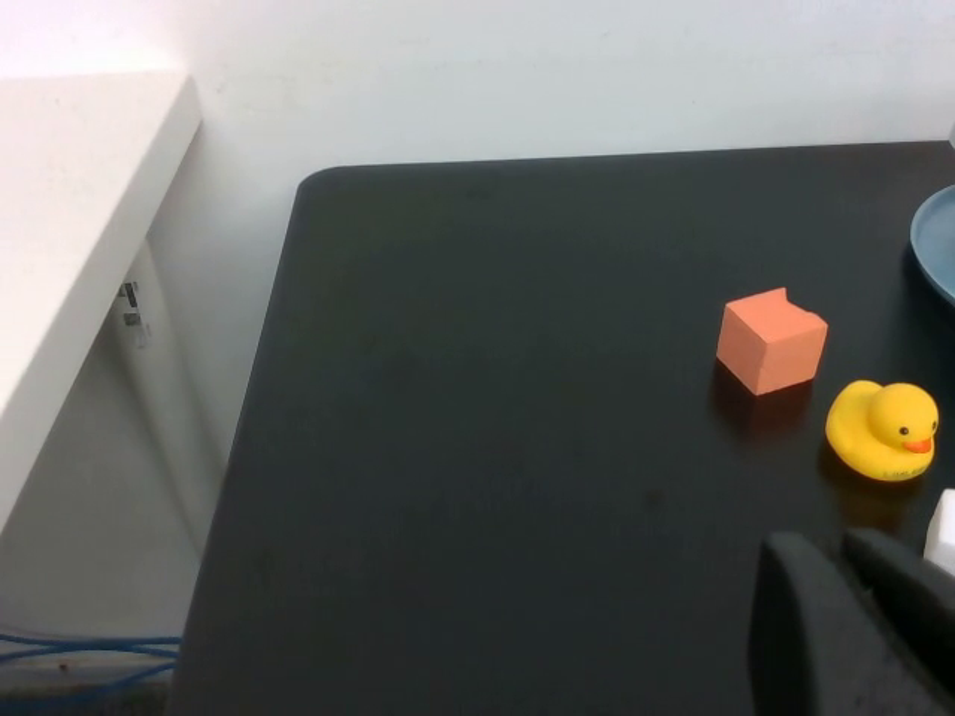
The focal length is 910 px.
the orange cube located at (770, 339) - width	59 mm.
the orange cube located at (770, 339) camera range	471 mm.
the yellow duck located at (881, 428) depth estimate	433 mm.
